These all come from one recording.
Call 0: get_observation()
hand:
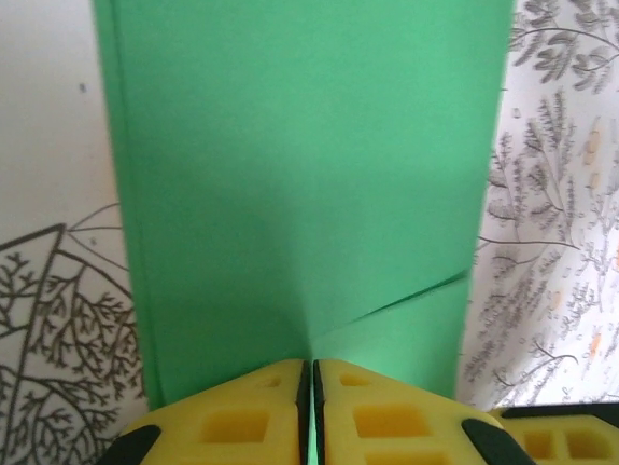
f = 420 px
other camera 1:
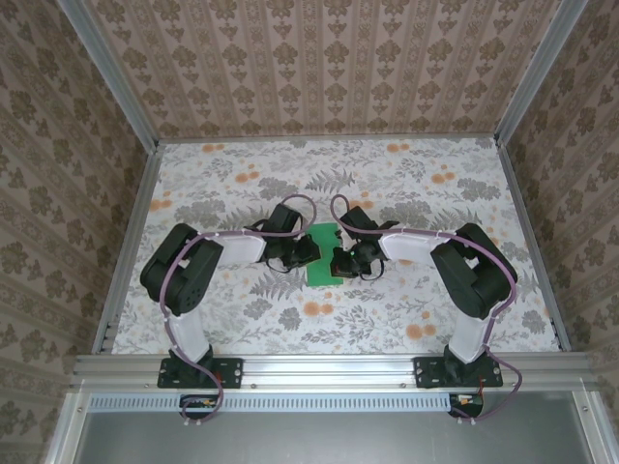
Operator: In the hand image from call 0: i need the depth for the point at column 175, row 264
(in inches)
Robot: 2.7 inches
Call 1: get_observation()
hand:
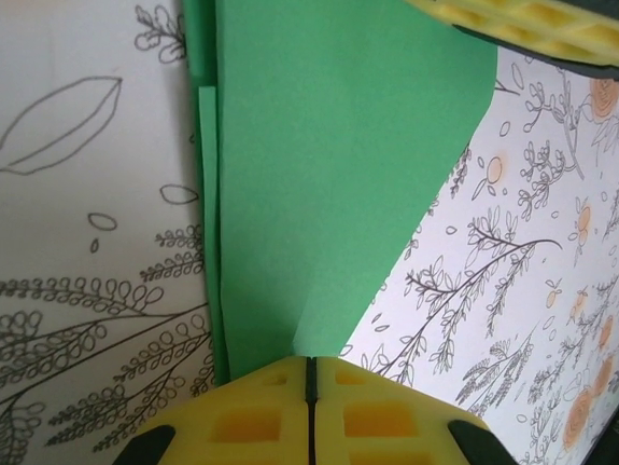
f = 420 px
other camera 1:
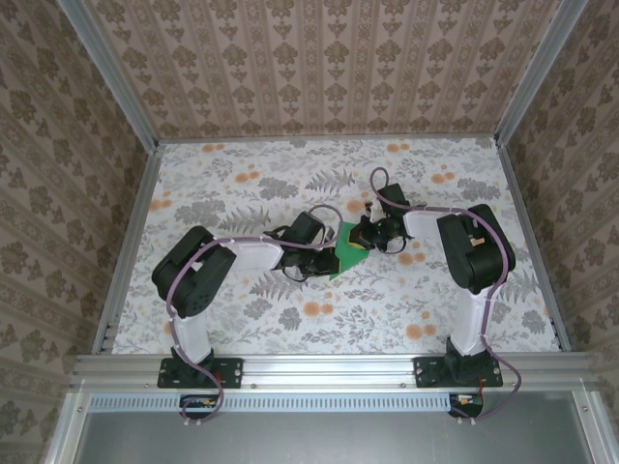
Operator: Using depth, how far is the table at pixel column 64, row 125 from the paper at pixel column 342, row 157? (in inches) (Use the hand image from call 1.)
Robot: 2.0 inches
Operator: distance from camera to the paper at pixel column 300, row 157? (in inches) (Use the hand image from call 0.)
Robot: 3.1 inches
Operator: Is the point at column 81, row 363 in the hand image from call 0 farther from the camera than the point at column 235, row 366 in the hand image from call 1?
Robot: No
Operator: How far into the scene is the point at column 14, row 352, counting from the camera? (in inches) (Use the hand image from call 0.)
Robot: 2.2 inches
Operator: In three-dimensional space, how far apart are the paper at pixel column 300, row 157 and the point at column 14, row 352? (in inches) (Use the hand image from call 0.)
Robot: 2.1 inches
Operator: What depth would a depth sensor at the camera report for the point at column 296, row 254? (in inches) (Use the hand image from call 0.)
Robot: 3.3 inches
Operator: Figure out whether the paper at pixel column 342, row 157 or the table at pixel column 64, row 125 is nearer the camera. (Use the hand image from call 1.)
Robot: The table
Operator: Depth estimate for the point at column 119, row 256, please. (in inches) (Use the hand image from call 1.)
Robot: 2.7 inches
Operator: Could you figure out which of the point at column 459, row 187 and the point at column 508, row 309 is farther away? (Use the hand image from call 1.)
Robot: The point at column 508, row 309
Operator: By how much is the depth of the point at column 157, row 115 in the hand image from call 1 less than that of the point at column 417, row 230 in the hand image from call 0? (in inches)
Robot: 1.6 inches
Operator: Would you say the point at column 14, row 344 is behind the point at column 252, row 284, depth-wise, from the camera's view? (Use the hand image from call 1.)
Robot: No
